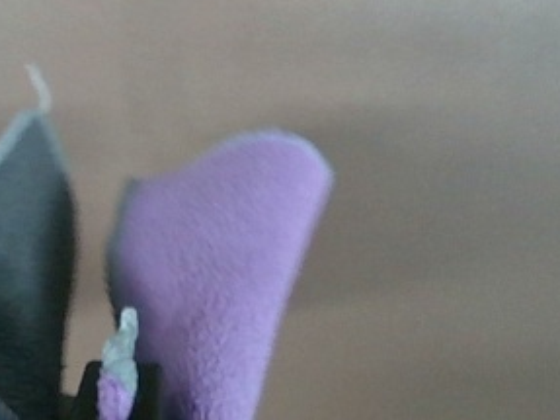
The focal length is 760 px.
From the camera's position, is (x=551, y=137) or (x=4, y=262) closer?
(x=4, y=262)

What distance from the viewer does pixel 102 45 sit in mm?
421

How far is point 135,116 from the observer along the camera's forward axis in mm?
436

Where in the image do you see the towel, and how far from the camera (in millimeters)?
(213,268), 235 millimeters

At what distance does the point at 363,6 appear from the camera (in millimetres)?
446

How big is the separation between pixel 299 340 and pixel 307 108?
0.15 metres

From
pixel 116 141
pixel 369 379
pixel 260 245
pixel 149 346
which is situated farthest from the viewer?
pixel 369 379

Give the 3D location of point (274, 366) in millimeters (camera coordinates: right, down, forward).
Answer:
(-5, 99, 499)

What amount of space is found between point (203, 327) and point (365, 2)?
0.944 feet

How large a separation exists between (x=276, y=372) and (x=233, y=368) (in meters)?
0.31

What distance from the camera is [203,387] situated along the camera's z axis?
0.18 meters

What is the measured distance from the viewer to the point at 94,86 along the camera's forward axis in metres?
0.43

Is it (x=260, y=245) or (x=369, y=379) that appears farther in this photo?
(x=369, y=379)

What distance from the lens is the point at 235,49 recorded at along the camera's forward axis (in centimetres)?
43.8

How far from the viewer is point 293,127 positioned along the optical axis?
458 mm

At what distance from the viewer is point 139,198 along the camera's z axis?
0.28m

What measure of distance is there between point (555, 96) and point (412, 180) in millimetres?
101

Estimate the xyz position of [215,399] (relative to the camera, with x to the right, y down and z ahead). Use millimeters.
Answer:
(-15, 44, 179)
